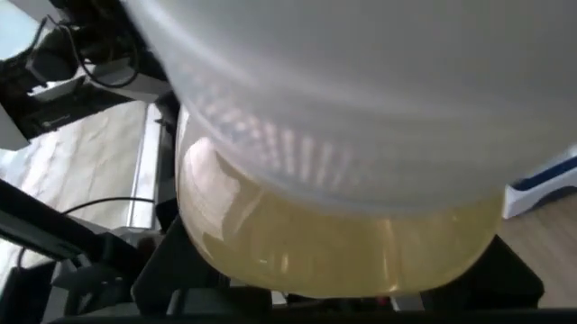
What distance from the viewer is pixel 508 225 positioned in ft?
1.155

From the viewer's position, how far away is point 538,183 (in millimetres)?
306

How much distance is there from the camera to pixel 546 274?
31.2cm

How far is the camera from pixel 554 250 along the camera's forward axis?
1.051 feet

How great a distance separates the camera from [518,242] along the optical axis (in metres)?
0.339

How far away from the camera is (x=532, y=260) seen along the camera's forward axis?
0.325 meters
